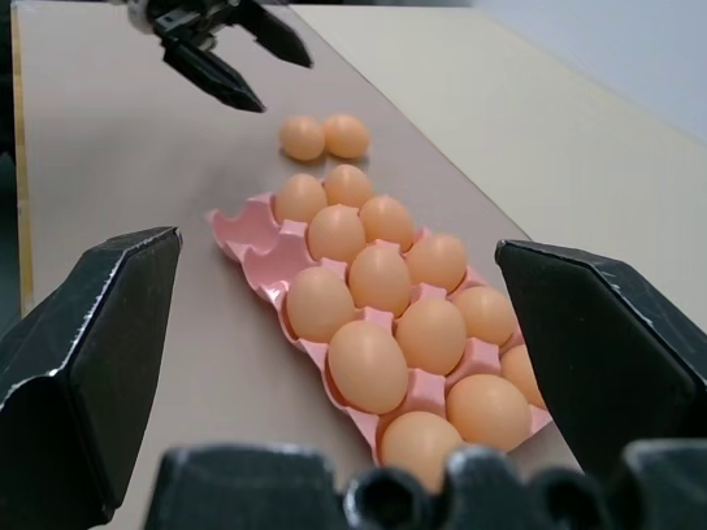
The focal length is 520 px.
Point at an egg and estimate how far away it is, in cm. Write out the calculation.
Location: (368, 366)
Endpoints: (346, 324), (389, 410)
Size in pixels = √((389 − 346)² + (410 − 324)²) = 96 px
Real size ≈ 4.8 cm
Depth = focal length × real size ÷ size in pixels = 520 × 4.8 ÷ 96 = 26.0 cm
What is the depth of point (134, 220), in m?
0.380
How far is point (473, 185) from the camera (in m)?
0.488
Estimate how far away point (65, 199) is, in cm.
38.6
